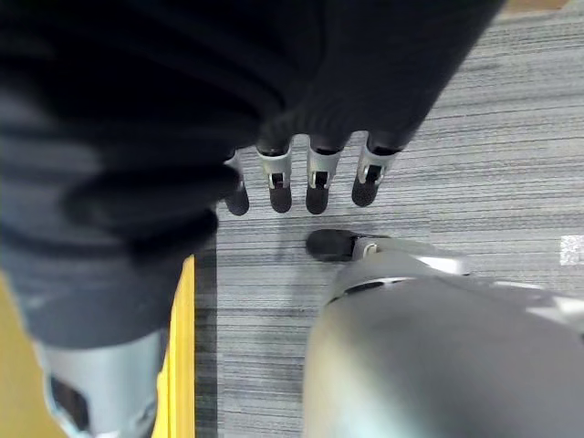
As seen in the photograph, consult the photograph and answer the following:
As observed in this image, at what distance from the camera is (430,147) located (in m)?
0.565

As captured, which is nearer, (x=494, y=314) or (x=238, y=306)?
(x=494, y=314)

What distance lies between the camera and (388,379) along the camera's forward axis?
0.096 metres

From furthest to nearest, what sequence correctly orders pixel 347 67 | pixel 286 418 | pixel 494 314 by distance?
pixel 286 418
pixel 494 314
pixel 347 67

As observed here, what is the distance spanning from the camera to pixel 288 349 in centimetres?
63.3

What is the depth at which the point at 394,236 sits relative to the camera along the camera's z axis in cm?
58.1

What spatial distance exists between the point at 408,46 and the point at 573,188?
2.184ft

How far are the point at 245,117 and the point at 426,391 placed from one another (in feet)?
0.289

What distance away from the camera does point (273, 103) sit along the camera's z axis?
0.069m

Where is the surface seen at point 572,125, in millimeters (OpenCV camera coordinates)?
(522, -191, 504)

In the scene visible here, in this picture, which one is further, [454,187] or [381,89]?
[454,187]

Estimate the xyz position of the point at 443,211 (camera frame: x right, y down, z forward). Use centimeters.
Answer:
(31.7, -4.2, 55.8)

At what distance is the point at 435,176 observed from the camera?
562mm

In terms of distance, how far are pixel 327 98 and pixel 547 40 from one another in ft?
2.362

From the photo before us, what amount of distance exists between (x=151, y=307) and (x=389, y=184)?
585 millimetres

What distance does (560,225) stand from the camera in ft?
1.672

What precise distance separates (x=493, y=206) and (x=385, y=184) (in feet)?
0.636

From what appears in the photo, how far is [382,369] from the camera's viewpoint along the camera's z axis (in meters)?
0.104

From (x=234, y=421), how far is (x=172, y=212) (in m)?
0.753

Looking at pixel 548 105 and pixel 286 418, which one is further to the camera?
pixel 286 418

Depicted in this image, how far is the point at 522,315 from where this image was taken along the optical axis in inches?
4.74

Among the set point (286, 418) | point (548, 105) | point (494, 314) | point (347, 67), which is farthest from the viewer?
point (286, 418)

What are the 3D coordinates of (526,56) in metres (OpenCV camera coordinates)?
(0.455, -0.325, 0.523)
